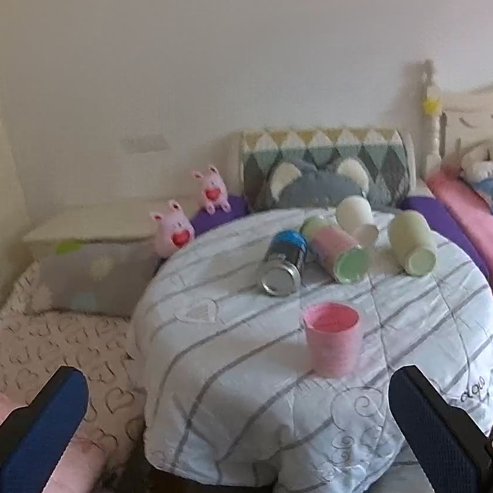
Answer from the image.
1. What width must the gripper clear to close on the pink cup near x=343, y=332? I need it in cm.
Around 5.8 centimeters, I'd say.
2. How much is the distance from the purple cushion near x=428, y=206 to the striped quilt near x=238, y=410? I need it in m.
Somewhere around 1.046 meters.
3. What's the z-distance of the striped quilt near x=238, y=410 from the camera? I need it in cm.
I'd say 39.0 centimeters.
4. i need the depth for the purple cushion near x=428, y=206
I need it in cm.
111.6 centimeters.
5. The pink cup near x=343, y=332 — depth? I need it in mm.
347 millimeters or so.
